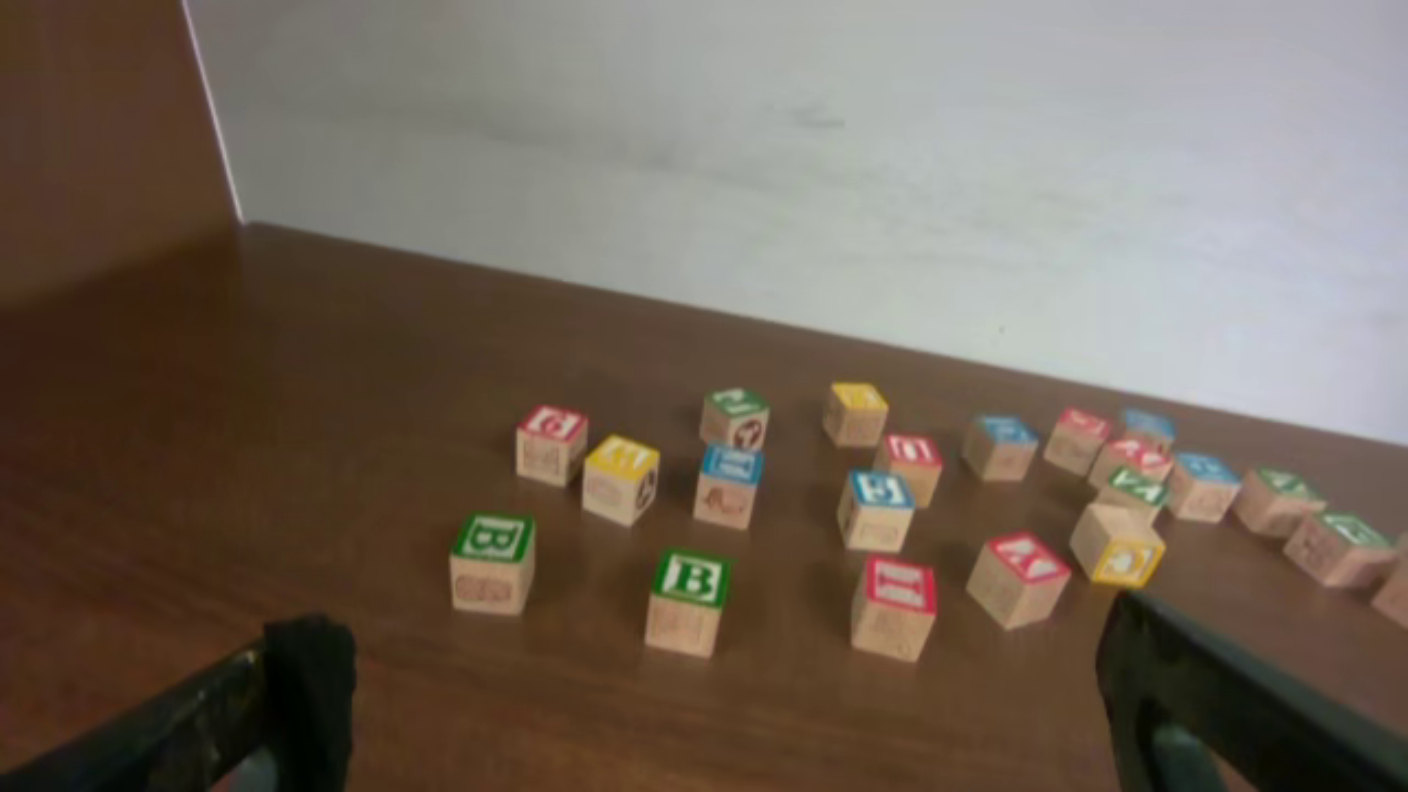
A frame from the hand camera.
Placing a thin print of this photo face down on a lightbox and looking down through the paper, which side would the cube @ (1019, 575) appear on: right or left?

Left

To keep a napkin apart from the cube @ (1019, 575), which side of the photo, left or right, should it be placed on?

Left

